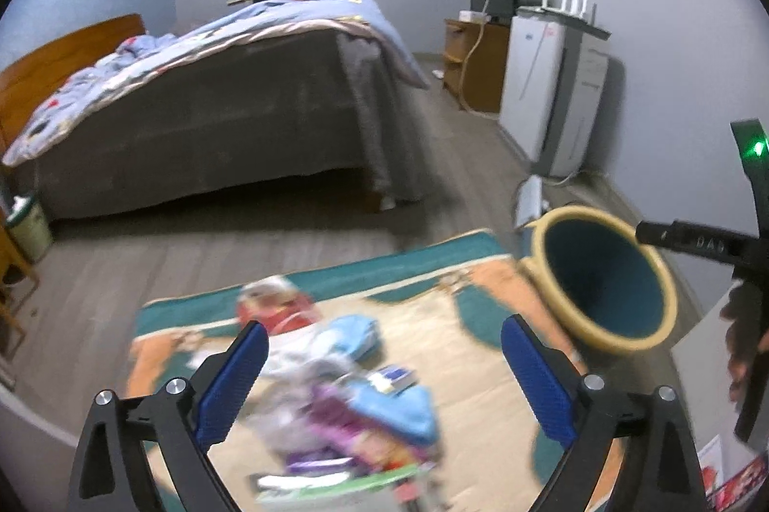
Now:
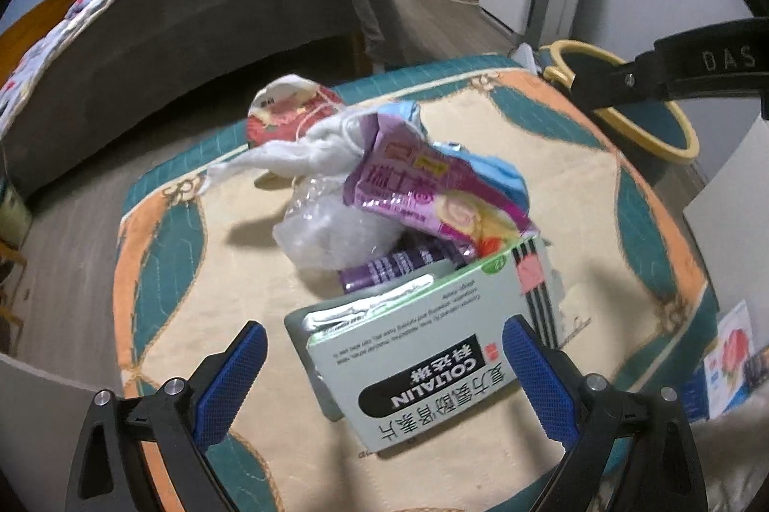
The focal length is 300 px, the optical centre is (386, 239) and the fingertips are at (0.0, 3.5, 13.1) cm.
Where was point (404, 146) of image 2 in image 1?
[338, 404]
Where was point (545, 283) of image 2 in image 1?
[418, 498]
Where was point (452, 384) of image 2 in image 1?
out of view
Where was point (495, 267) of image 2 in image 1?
[378, 488]
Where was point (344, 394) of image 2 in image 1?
out of view
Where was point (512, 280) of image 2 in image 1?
[391, 496]
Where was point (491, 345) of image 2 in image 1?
out of view
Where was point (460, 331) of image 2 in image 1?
out of view
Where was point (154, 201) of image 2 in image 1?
[163, 339]
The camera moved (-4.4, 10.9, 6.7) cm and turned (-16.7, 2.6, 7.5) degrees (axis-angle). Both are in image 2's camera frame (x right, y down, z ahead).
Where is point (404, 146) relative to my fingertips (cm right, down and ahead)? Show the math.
In image 1: (338, 404)
Lens distortion: too large to triangulate
Depth by eye ≈ 14.6 cm
Right of the camera ≈ 0.9 cm
Down from the camera ≈ -4.7 cm
Offset = (right, down, depth) − fingertips = (0.9, -4.7, 14.6) − (0.0, 3.5, 13.1) = (0.9, -8.2, 1.5) cm
Would the fingertips close on that exact spot? no
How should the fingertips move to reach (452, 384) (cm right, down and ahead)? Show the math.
In image 1: out of view, so can't triangulate
Depth by eye ≈ 13.0 cm
Right of the camera ≈ 3.2 cm
Down from the camera ≈ 7.0 cm
Offset = (right, down, depth) − fingertips = (3.2, 7.0, 13.0) − (0.0, 3.5, 13.1) = (3.2, 3.5, -0.1) cm
Would the fingertips close on that exact spot? no
